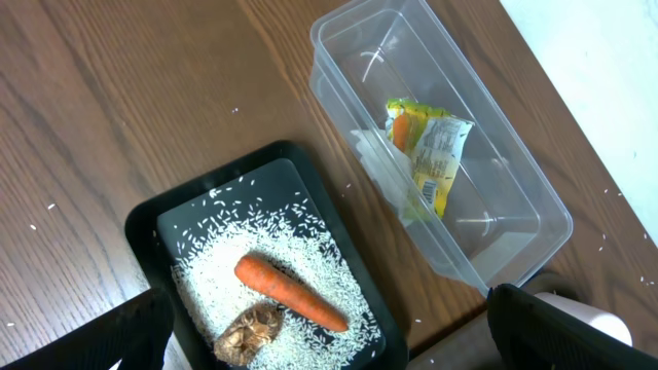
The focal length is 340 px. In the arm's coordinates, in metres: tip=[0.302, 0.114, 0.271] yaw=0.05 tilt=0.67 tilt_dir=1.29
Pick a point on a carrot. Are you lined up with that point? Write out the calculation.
Carrot: at (257, 273)
Going straight down, the gripper lands at: (266, 258)
Gap right in the image: about -0.010 m
Gap up in the image: about -0.014 m
Image right, in the arm's axes = (cos(yaw), sin(yaw)) = (cos(0.05), sin(0.05)) = (0.999, 0.050)
Image up, in the arm's axes = (-sin(yaw), cos(yaw)) = (-0.050, 0.999)
Move = gap right * image right + gap up * image up = -0.010 * (0.999, 0.050) + (-0.014) * (-0.050, 0.999) = (-0.009, -0.014) m
New position = tip + move = (0.302, 0.114) + (-0.009, -0.014) = (0.293, 0.100) m
Distance to move = sqrt((-0.009)^2 + (-0.014)^2) = 0.017 m
Lined up (within 0.02 m)? 0.017 < 0.02, so yes
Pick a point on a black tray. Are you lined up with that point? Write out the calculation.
Black tray: at (151, 248)
Going straight down, the gripper lands at: (266, 258)
Gap right in the image: about -0.115 m
Gap up in the image: about 0.011 m
Image right, in the arm's axes = (cos(yaw), sin(yaw)) = (cos(0.05), sin(0.05)) = (0.999, 0.050)
Image up, in the arm's axes = (-sin(yaw), cos(yaw)) = (-0.050, 0.999)
Move = gap right * image right + gap up * image up = -0.115 * (0.999, 0.050) + 0.011 * (-0.050, 0.999) = (-0.115, 0.005) m
New position = tip + move = (0.302, 0.114) + (-0.115, 0.005) = (0.187, 0.119) m
Distance to move = sqrt((-0.115)^2 + 0.005^2) = 0.115 m
Lined up (within 0.02 m)? 0.115 >= 0.02, so no
